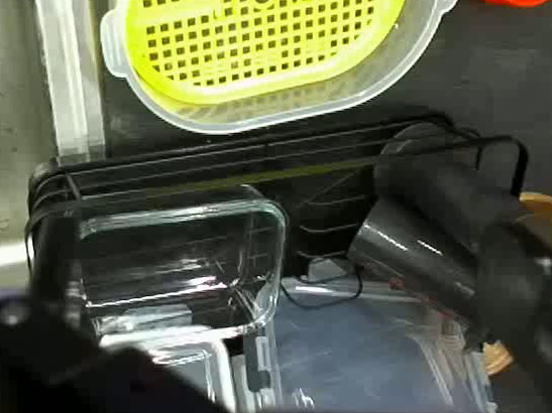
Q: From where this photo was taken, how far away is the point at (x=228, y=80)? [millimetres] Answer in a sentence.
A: The camera is separated from the point at (x=228, y=80) by 603 mm.
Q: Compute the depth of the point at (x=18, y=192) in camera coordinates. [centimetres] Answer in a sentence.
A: In this image, the depth of the point at (x=18, y=192) is roughly 72 cm.
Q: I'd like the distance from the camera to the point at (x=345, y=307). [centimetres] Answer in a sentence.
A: The depth of the point at (x=345, y=307) is 70 cm.
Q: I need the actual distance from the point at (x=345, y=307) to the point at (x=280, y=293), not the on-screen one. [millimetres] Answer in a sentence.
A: The segment joining the point at (x=345, y=307) and the point at (x=280, y=293) has a length of 67 mm.
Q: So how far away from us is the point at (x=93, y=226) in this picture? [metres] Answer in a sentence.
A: The distance from the camera to the point at (x=93, y=226) is 0.54 m.
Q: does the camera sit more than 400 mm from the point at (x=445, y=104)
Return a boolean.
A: true
